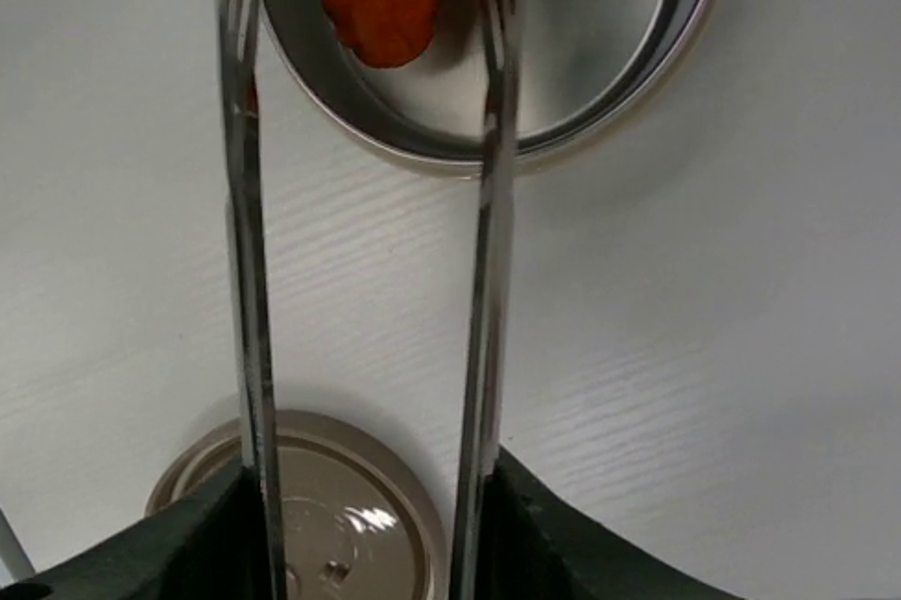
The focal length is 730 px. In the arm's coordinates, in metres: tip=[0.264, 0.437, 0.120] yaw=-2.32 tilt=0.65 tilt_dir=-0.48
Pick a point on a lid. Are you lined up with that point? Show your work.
Lid: pixel (362, 532)
Where the gripper would land if it went straight down: (434, 338)
Error right in the image ≈ -0.024 m
Error up in the image ≈ -0.074 m
Image right, in the arm's axes = (cos(yaw), sin(yaw)) = (cos(-2.32), sin(-2.32)) = (-0.681, -0.732)
Image up, in the arm's axes = (-sin(yaw), cos(yaw)) = (0.732, -0.681)
Move = error right × image right + error up × image up = -0.024 × (-0.681, -0.732) + (-0.074) × (0.732, -0.681) = (-0.038, 0.068) m
Target = tip + move = (0.264, 0.437) + (-0.038, 0.068) = (0.226, 0.505) m
Distance to move = √((-0.038)² + 0.068²) = 0.078 m
Lined up (within 0.02 m)? 0.078 ≥ 0.02, so no
